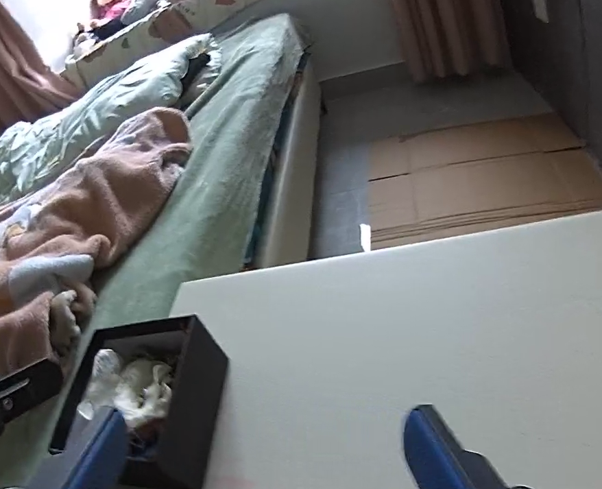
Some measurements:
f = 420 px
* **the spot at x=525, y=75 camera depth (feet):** 4.5
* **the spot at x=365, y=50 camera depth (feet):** 5.3
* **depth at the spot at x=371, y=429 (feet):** 0.8
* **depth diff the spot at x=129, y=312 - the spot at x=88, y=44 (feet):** -4.4
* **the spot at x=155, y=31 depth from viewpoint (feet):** 5.2
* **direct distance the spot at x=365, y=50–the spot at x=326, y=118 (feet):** 1.1
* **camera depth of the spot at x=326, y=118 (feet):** 5.4
